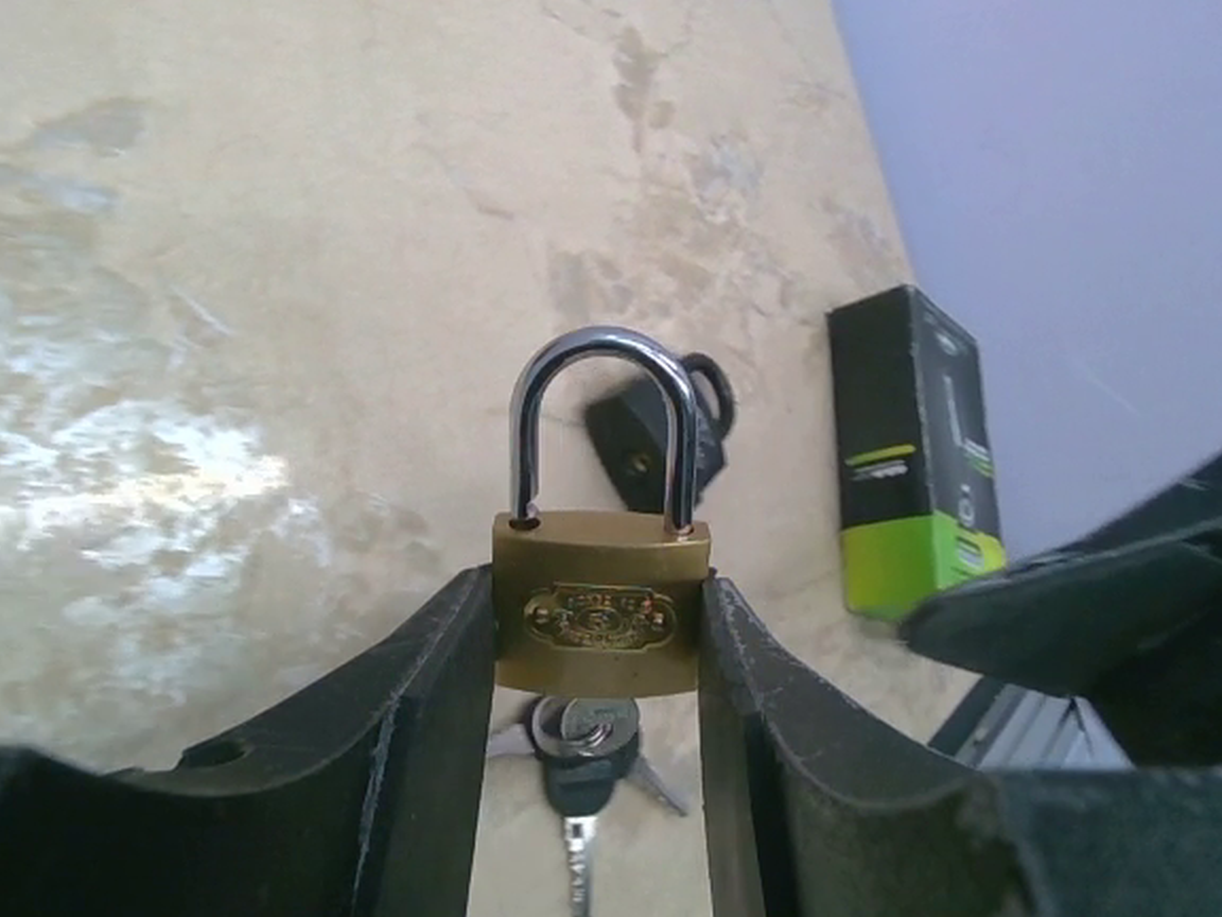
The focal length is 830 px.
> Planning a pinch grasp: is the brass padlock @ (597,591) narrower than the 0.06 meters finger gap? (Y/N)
Y
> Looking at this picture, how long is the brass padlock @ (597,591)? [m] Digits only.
0.064
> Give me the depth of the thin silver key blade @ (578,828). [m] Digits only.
0.280
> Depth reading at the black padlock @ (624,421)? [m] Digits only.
0.314
